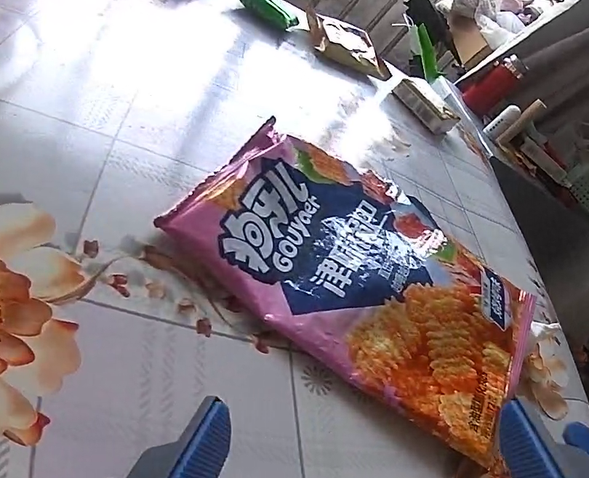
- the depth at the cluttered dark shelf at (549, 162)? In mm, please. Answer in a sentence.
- The picture puts the cluttered dark shelf at (549, 162) at a depth of 1070 mm.
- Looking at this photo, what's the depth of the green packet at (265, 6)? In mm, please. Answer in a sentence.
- Relative to the camera, the green packet at (265, 6) sits at a depth of 421 mm.
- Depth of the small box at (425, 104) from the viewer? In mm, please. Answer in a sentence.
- The camera sees the small box at (425, 104) at a depth of 481 mm.
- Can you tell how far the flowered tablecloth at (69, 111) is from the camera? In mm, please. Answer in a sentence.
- In this image, the depth of the flowered tablecloth at (69, 111) is roughly 209 mm.
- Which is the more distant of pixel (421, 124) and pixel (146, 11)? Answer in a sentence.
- Checking pixel (421, 124) against pixel (146, 11), the farther from the camera turns out to be pixel (421, 124).
